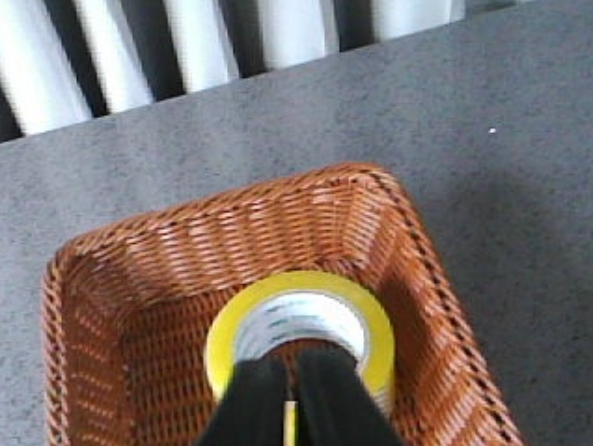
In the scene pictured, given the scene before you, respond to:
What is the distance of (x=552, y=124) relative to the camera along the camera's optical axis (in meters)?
0.72

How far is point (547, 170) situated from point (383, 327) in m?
0.22

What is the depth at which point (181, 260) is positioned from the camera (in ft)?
2.09

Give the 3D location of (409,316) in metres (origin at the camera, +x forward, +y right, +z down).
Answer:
(0.583, 0.072, 0.059)

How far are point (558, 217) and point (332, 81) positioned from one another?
243mm

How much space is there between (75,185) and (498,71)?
36.9 centimetres

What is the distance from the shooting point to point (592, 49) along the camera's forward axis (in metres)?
0.78

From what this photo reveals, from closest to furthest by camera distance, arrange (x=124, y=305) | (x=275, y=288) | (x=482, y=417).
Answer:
(x=482, y=417) < (x=275, y=288) < (x=124, y=305)

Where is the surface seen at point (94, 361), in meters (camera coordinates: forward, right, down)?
(0.587, -0.128, 0.087)

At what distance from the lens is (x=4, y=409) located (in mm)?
621

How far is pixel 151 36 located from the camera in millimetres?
795

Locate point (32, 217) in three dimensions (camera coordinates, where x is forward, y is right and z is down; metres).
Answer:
(0.740, -0.212, -0.005)

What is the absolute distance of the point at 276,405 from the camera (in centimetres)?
9.8

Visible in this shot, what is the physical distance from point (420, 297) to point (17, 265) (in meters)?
0.32

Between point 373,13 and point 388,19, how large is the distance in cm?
1.7

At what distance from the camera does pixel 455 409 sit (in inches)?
20.69

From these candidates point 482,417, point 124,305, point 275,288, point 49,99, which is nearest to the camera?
point 482,417

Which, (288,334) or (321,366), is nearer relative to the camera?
(321,366)

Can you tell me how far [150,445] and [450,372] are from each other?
19.1 cm

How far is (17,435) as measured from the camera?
0.60 metres

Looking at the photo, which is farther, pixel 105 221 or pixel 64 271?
pixel 105 221

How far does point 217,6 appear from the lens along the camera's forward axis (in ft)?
2.52
